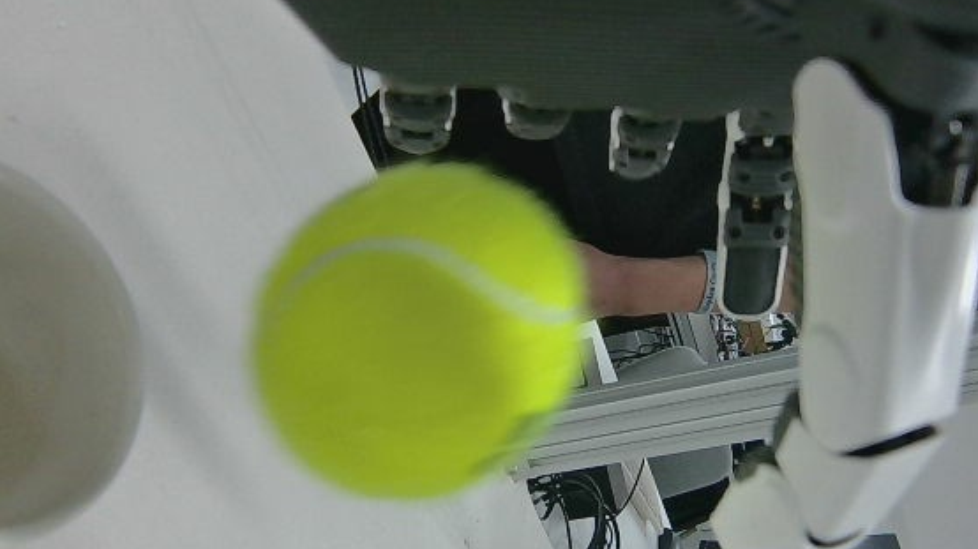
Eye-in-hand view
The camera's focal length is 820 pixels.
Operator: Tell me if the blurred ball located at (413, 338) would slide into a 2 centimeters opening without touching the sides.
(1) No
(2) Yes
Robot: 1
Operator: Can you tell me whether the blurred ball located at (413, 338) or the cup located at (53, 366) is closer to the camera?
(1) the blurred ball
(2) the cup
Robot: 1
